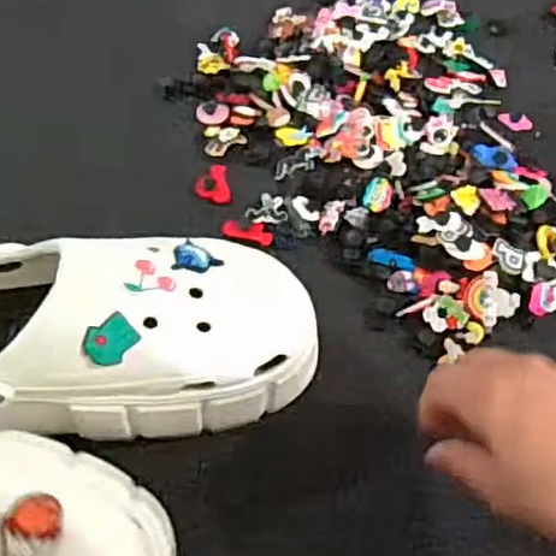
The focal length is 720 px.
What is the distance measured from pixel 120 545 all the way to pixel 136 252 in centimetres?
15.0

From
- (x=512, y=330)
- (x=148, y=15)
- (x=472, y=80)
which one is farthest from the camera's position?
(x=148, y=15)

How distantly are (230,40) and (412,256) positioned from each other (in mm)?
281

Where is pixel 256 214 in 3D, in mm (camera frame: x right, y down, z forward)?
(-14, -48, 540)

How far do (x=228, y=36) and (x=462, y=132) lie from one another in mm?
233

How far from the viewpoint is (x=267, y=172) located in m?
0.56

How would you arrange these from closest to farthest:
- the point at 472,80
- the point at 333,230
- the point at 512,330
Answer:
1. the point at 512,330
2. the point at 333,230
3. the point at 472,80

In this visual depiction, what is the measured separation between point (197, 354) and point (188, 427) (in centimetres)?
5.3

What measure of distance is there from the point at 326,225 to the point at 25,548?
278mm

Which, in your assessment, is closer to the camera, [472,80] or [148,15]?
[472,80]

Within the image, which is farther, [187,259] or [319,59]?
[319,59]

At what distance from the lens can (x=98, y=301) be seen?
39.2 centimetres

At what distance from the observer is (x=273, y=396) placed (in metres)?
0.43

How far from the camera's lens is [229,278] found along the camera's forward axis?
1.404 feet

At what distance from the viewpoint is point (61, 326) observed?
1.264 feet

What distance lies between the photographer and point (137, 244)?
1.409 feet

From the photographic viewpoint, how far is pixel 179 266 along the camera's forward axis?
1.382 ft

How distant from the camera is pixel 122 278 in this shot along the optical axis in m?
0.40

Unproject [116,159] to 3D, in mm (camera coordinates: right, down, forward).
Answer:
(-202, -155, 956)

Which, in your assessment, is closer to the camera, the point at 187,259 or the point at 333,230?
the point at 187,259

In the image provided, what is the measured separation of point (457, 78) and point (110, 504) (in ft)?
1.43

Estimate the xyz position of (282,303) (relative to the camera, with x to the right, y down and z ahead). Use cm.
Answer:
(0.4, 1.4, 43.2)

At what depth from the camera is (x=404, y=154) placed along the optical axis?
546 mm
